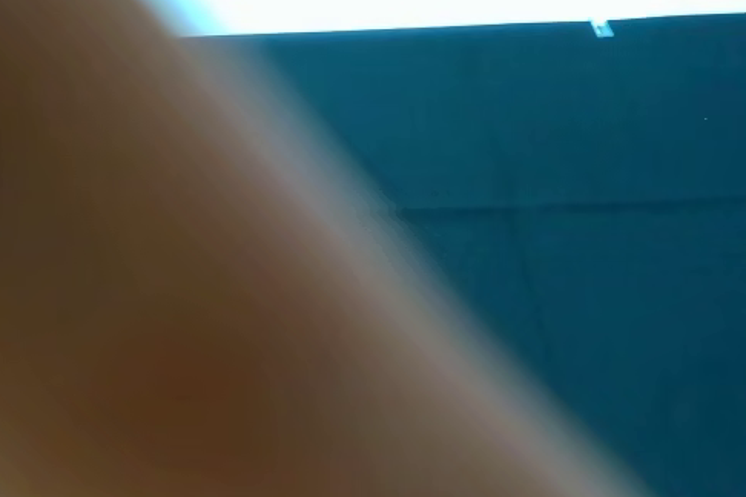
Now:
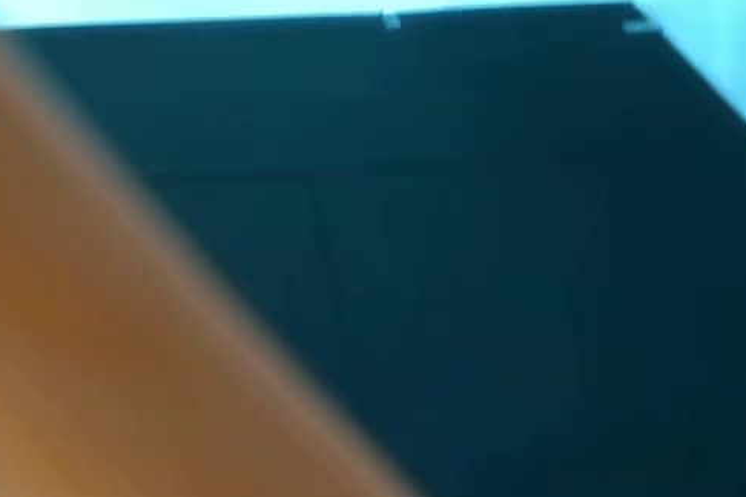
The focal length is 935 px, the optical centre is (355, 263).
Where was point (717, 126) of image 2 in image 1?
out of view
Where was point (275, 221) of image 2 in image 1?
[480, 281]
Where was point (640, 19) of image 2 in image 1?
out of view
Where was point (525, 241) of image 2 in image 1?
out of view
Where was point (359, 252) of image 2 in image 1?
[580, 324]
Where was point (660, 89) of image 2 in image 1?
out of view
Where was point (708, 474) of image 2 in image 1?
out of view
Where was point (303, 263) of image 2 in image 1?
[514, 335]
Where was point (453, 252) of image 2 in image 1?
[694, 330]
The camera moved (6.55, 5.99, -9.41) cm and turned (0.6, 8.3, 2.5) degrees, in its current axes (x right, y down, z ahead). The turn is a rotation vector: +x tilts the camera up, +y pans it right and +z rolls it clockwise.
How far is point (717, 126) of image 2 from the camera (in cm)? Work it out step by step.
Same point in image 1: out of view, so can't triangulate
Depth by eye ≈ 103.7 cm
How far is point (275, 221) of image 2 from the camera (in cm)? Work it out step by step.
Same point in image 1: (480, 281)
Lens distortion: small
With the camera's turn undone = (480, 281) rotated by (-0.6, -8.3, -2.5) degrees = (345, 288)
Parallax in x = 345 - 275 = 70 px
Pixels from centre = 345 - 355 = -10 px
Depth = (focal length × move right - pixels from centre × move ahead) / parallax = (935 × 6.55 - (-10) × (-9.41)) / 70 = (6124.25 - 94.1) / 70 = 6030.15 / 70 = 86.1 cm
